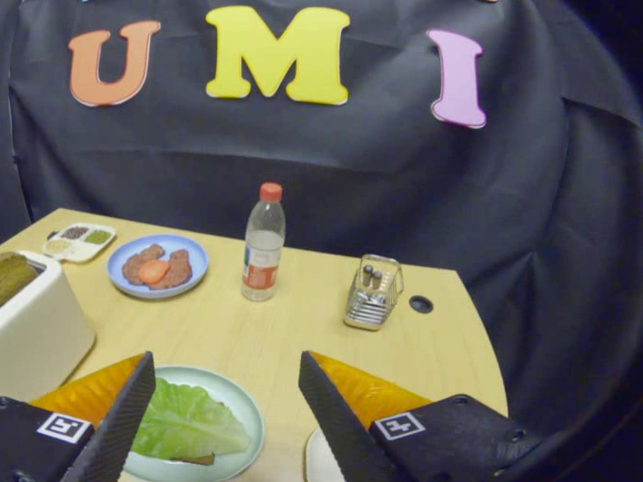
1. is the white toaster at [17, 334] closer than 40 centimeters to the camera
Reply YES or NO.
YES.
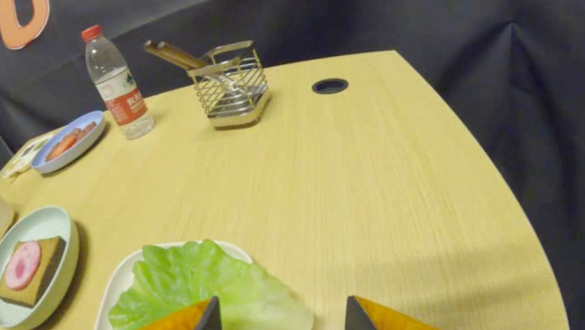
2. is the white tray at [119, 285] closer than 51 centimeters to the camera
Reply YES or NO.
YES.
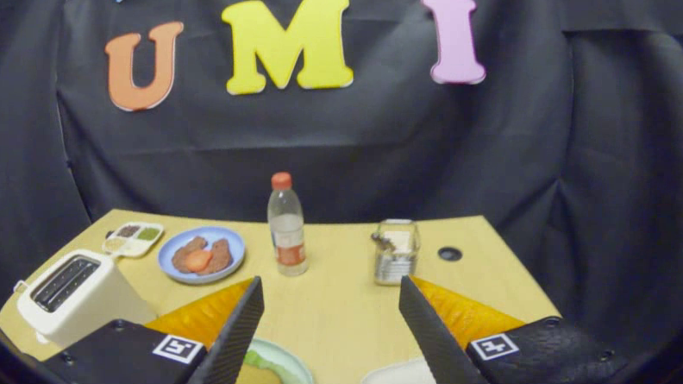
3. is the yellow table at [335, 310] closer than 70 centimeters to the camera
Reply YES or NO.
YES.
